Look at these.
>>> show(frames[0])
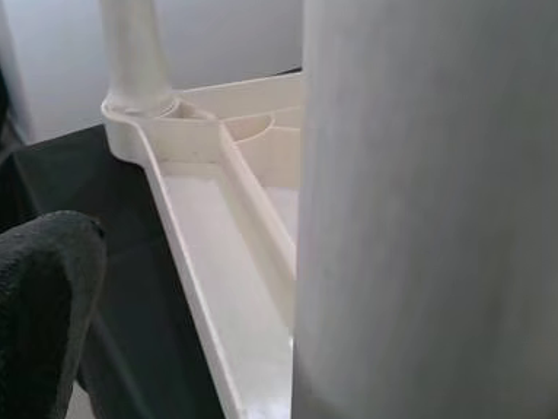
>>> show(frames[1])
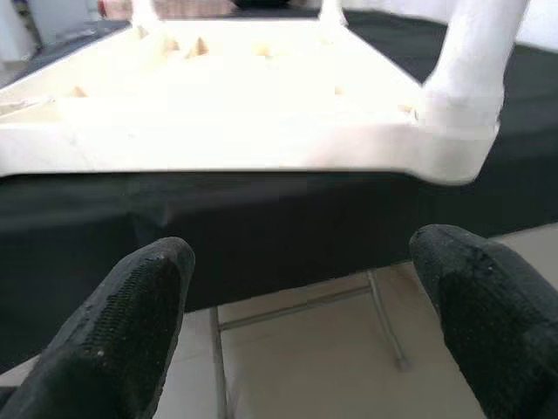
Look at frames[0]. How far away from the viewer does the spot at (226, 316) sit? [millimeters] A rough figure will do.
285
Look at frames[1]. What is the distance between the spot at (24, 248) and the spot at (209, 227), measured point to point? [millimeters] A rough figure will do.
112
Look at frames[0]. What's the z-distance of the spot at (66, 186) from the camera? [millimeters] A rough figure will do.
416
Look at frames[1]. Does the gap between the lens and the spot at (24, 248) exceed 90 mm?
yes
